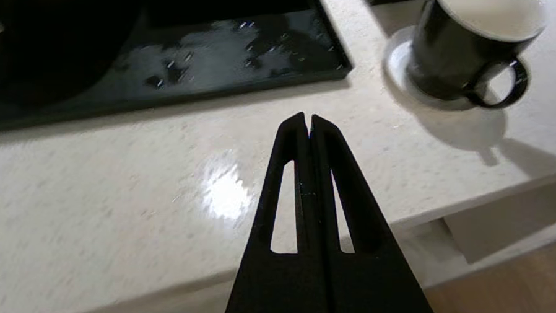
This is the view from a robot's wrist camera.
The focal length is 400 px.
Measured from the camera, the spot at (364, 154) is 351 millimetres away.
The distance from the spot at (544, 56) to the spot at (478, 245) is 764 millimetres.
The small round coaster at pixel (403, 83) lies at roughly 388 millimetres from the camera.
